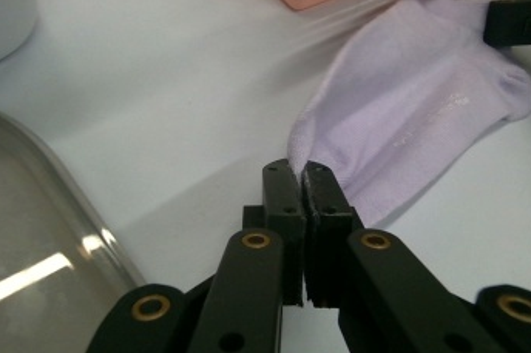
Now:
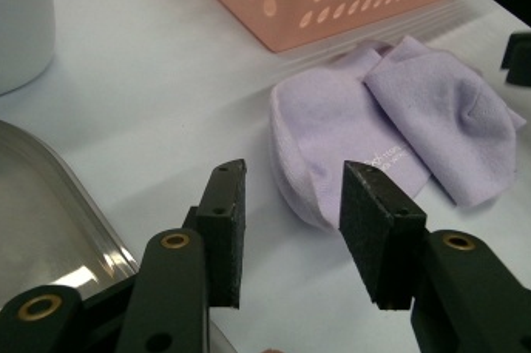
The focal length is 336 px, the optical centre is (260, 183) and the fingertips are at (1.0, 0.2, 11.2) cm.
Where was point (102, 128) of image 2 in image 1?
[96, 108]
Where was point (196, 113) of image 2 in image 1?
[206, 87]
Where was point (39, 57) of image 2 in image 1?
[22, 23]
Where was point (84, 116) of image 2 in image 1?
[74, 94]
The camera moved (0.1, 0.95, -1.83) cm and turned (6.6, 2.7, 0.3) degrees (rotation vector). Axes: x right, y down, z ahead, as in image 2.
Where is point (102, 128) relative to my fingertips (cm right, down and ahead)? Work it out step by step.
Same point in image 1: (96, 108)
Lens distortion: small
With the camera's turn undone = (96, 108) rotated by (-6.6, -2.7, -0.3) degrees = (79, 147)
Parallax in x = 79 − 102 = -23 px
Pixels from centre = 79 − 260 = -181 px
Depth = (focal length × move right − pixels from centre × move ahead) / parallax = (336 × 0.1 − (-181) × (-1.83)) / (-23) = (33.6 − 331.23) / (-23) = -297.63 / (-23) = 12.9 cm
Right of the camera = (x − centre x) × depth / focal length = (102 − 260) × 12.9 / 336 = -6.1 cm
Down from the camera = (y − centre y) × depth / focal length = (128 − 183) × 12.9 / 336 = -2.1 cm
From the fingertips = (right, down, depth) − fingertips = (-6.1, -2.1, 12.9) − (1.0, 0.2, 11.2) = (-7.1, -2.3, 1.7) cm
Between the fingers? no
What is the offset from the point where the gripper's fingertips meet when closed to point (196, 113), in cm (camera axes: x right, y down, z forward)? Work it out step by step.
Same point in image 1: (206, 87)
Lens distortion: small
With the camera's turn undone = (206, 87) rotated by (-6.6, -2.7, -0.3) degrees = (191, 127)
Parallax in y = 127 − 113 = 14 px
Pixels from centre = 127 − 183 = -56 px
Depth = (focal length × move down − pixels from centre × move ahead) / parallax = (336 × 0.95 − (-56) × (-1.83)) / 14 = (319.2 − 102.48) / 14 = 216.72 / 14 = 15.5 cm
Right of the camera = (x − centre x) × depth / focal length = (196 − 260) × 15.5 / 336 = -3.0 cm
Down from the camera = (y − centre y) × depth / focal length = (113 − 183) × 15.5 / 336 = -3.2 cm
From the fingertips = (right, down, depth) − fingertips = (-3.0, -3.2, 15.5) − (1.0, 0.2, 11.2) = (-4.0, -3.4, 4.3) cm
Between the fingers? no
